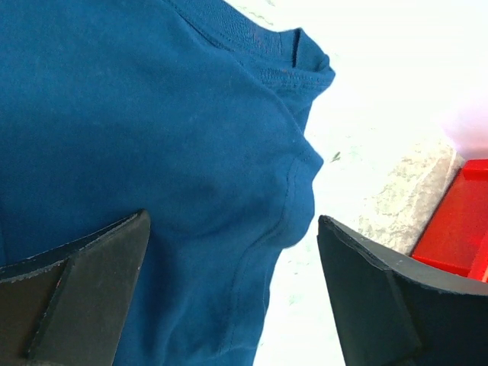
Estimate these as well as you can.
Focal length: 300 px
1. gripper has to go left to reach the navy-blue t-shirt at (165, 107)? Return a boolean.
True
2. find the forward offset of the navy-blue t-shirt from the fingertips along the approach axis
I need it in mm. A rough figure will do. Tell me briefly.
38 millimetres in the pointing direction.
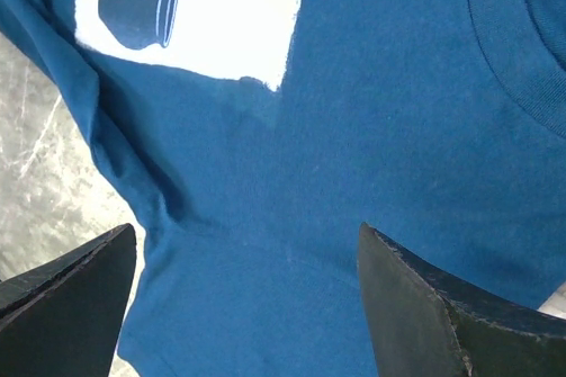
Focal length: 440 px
3. gripper has to go left to reach the navy shirt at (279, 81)? Return a boolean.
False
4. find the forward offset of the navy shirt from the fingertips along the approach axis
I need it in mm. A rough figure will do. Tell me briefly.
122 millimetres in the pointing direction.
